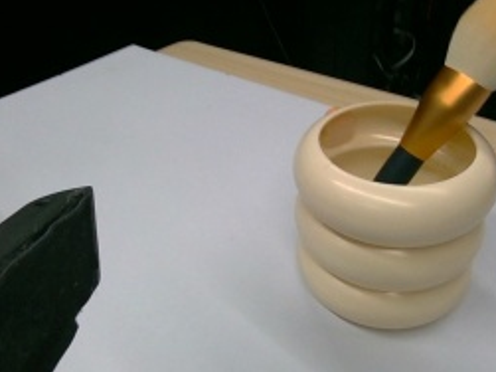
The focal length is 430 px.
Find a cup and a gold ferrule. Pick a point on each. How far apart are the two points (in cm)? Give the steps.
Cup: at (388, 236), depth ≈ 19.3 cm
Gold ferrule: at (453, 97), depth ≈ 20.9 cm
Gap across the image ≈ 7.5 cm
Depth gap = 20.9 - 19.3 = 1.6 cm
Total distance = sqrt(gap across the image^2 + depth gap^2) = sqrt(7.5^2 + 1.6^2) = 7.7 cm
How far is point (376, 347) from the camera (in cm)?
23.3
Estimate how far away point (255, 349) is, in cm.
23.9
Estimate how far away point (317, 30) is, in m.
1.464
